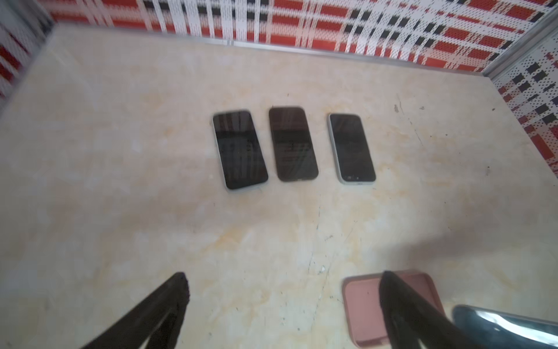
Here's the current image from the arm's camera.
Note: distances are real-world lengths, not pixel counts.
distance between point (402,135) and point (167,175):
47.3 centimeters
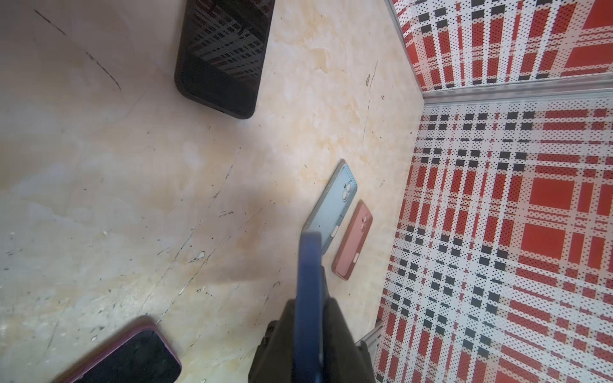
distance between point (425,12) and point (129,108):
60.6 centimeters
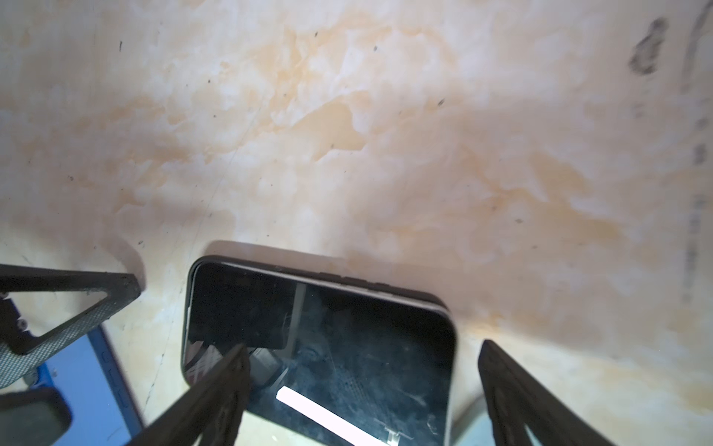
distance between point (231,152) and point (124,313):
12.8 centimeters
